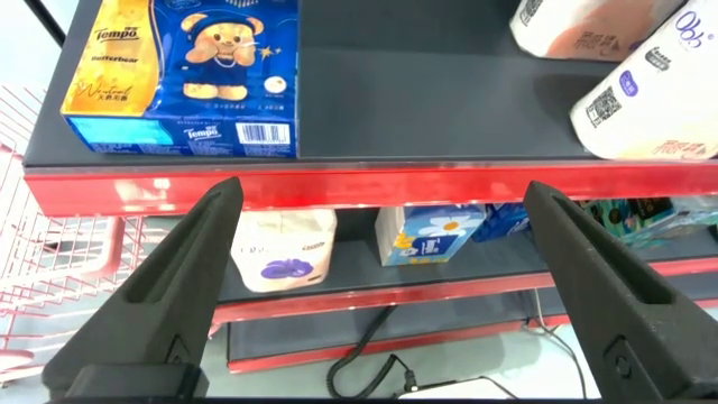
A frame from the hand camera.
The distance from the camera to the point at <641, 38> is 40.6 cm.
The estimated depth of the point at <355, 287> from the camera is 69.1 cm.
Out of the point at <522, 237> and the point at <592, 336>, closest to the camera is the point at <592, 336>.
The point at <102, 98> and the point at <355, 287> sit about 52.2 cm from each other.
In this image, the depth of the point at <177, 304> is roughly 8.1 cm.
